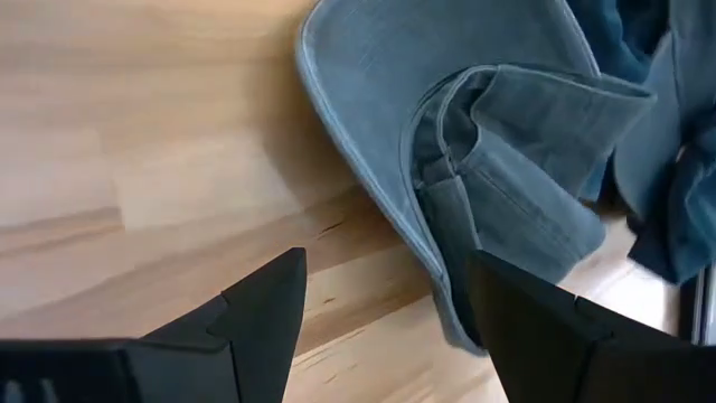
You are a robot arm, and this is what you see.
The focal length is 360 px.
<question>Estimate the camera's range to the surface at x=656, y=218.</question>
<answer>Its depth is about 12.3 in.</answer>
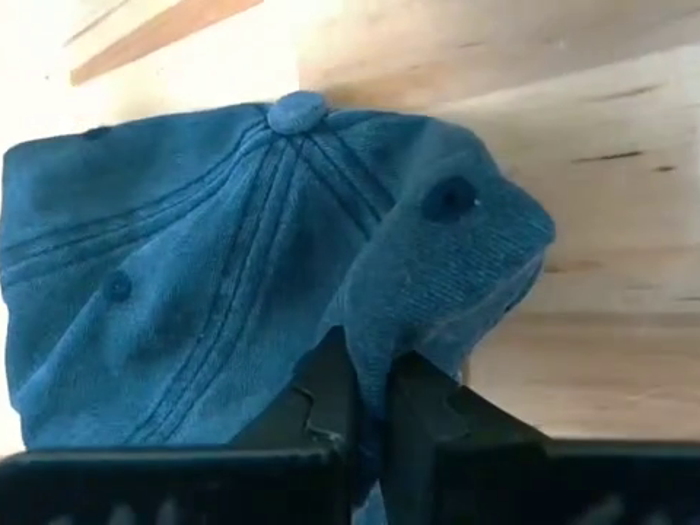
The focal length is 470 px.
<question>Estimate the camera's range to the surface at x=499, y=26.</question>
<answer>Its depth is about 4.6 in.</answer>
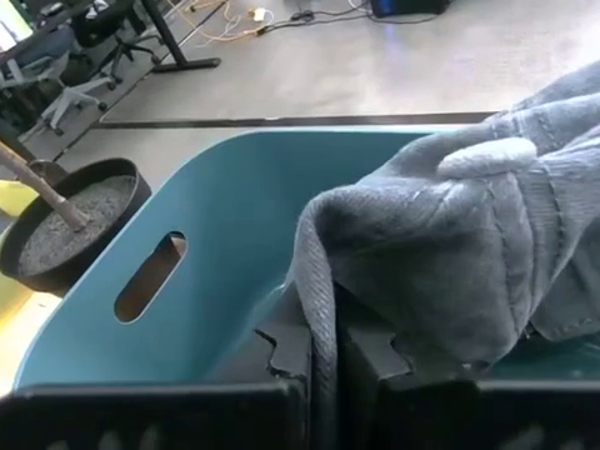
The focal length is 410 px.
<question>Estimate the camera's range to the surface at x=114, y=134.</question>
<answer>Its depth is about 114.2 in.</answer>
